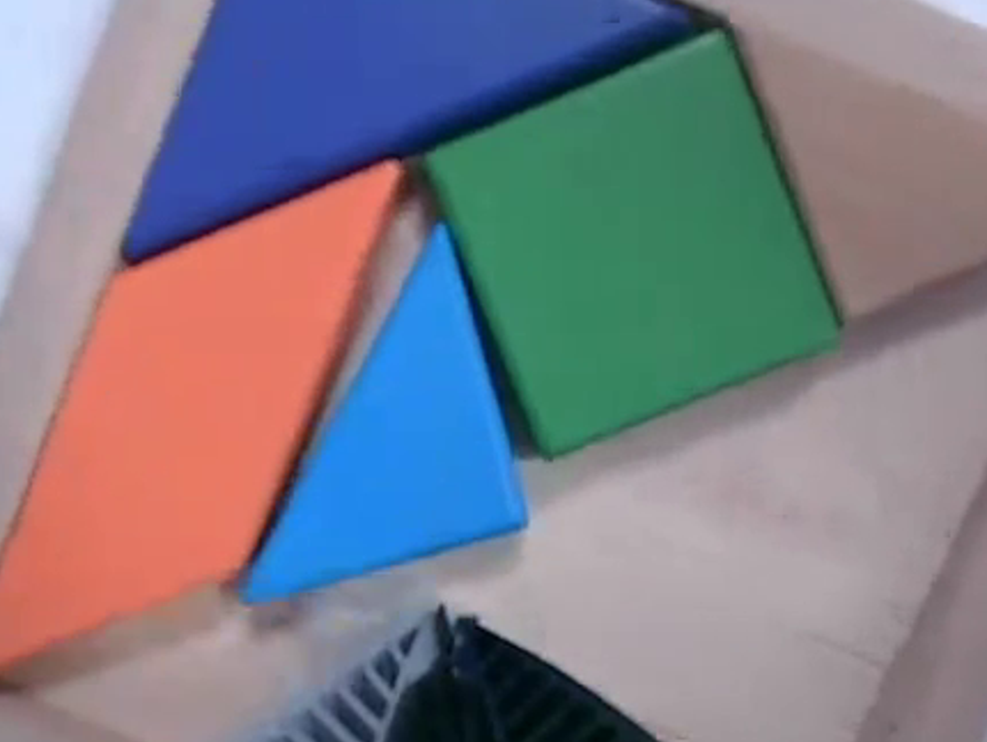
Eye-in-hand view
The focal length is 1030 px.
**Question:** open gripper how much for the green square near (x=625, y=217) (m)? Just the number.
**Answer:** 0.040

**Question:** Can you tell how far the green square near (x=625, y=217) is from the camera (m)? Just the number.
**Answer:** 0.126

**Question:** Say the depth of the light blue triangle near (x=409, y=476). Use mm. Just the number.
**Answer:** 128

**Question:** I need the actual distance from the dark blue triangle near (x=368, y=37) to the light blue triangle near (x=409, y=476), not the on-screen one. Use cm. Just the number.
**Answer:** 5.4

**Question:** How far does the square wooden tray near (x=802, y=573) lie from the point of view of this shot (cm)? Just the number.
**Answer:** 13.2

